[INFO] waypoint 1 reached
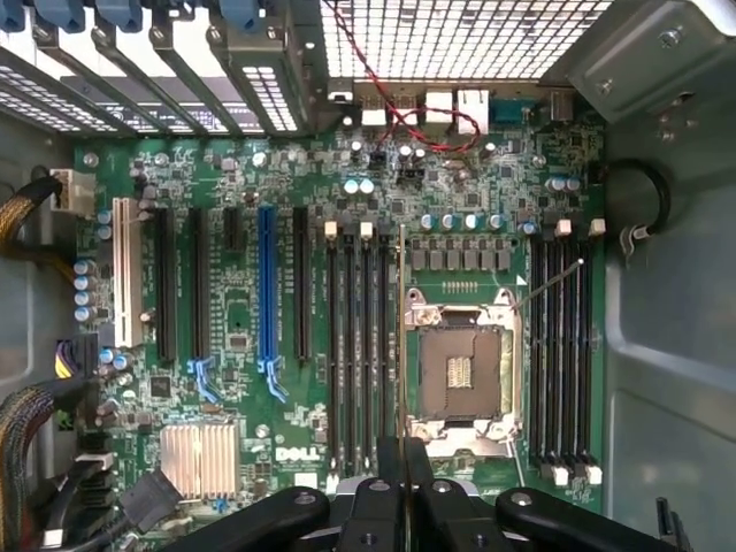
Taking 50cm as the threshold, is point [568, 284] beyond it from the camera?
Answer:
Nope.
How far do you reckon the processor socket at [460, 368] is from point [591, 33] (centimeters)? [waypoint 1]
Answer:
18.7
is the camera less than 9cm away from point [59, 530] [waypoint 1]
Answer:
Nope.
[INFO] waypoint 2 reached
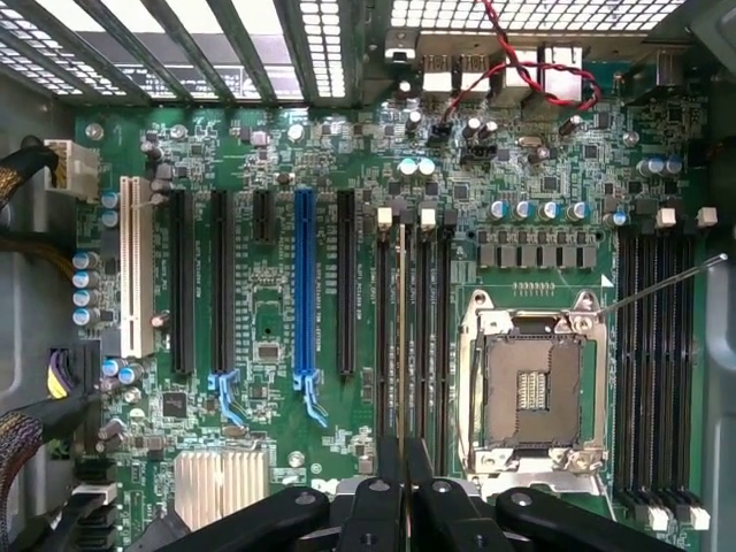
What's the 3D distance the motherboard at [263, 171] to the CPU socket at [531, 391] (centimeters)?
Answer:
17.8
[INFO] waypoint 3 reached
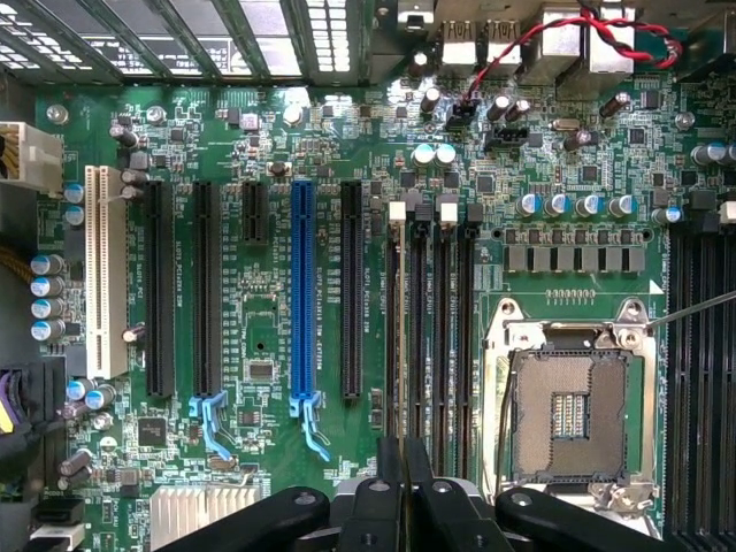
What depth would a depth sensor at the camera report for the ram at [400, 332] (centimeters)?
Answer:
19.2
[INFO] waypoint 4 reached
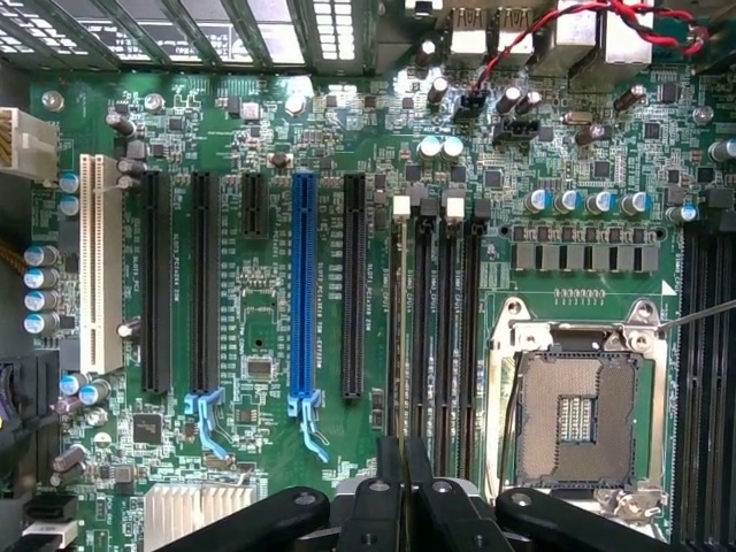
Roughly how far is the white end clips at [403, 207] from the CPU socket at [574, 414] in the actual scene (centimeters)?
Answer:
11.5
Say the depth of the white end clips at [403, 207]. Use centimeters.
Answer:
17.2
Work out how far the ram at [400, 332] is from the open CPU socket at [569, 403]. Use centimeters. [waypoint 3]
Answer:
8.2
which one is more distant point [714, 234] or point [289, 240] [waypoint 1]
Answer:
point [289, 240]
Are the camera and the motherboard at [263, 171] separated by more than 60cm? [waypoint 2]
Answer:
Nope.
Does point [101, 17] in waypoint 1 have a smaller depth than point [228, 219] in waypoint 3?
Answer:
Yep.
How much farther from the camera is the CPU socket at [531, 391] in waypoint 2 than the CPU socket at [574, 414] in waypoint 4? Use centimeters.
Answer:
4.1
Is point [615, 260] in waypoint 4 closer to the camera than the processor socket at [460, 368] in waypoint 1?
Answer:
Yep.
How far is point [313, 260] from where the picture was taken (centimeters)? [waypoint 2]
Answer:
22.5
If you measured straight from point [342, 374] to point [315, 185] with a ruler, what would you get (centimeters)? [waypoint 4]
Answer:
7.9
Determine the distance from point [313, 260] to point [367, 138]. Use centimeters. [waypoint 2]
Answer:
6.8
